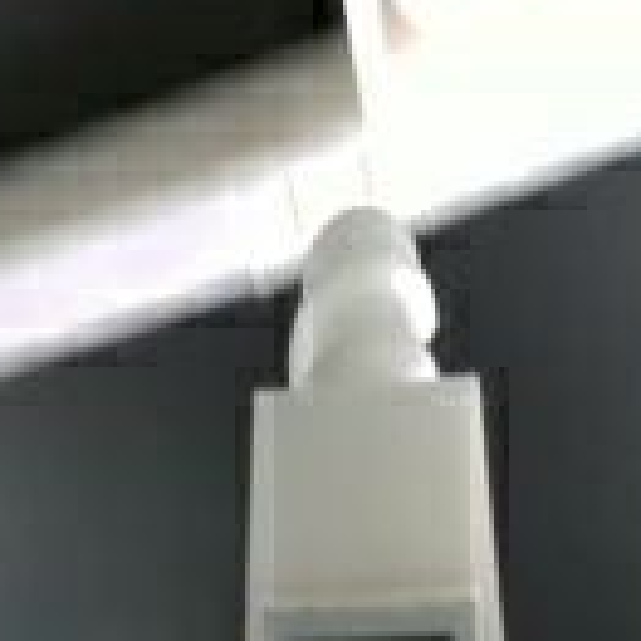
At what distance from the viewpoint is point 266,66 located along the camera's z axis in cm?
21.8

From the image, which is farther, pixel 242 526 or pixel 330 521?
pixel 242 526

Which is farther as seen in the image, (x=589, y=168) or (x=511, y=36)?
(x=589, y=168)

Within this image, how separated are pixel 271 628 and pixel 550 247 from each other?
0.608 feet

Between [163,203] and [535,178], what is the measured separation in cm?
11.0

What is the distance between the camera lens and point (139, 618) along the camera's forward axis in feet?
1.061

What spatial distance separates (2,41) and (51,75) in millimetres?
14

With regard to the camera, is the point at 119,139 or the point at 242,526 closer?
the point at 119,139

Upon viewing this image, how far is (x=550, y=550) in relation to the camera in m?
0.298

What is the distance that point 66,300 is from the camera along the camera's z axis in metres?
0.219

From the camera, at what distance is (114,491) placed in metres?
0.294

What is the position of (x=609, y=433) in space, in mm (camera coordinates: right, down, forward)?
(102, 23, 273)

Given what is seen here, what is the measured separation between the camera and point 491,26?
18.5cm

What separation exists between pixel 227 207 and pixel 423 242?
6.9cm

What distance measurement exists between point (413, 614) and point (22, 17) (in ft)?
0.602

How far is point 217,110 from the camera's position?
0.214 m

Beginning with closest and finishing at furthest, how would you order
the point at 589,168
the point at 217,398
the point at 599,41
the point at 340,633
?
the point at 340,633, the point at 599,41, the point at 589,168, the point at 217,398

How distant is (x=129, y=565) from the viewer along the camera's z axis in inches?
12.19

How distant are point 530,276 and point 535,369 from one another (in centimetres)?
2.4

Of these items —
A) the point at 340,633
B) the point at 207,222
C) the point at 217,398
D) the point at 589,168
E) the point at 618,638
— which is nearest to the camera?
the point at 340,633

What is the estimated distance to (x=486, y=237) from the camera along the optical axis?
0.797 feet

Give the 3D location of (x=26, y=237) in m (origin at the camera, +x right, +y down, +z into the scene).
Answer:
(-0.080, -0.013, 0.213)

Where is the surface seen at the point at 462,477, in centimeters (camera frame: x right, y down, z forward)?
(1.5, 1.0, 8.3)
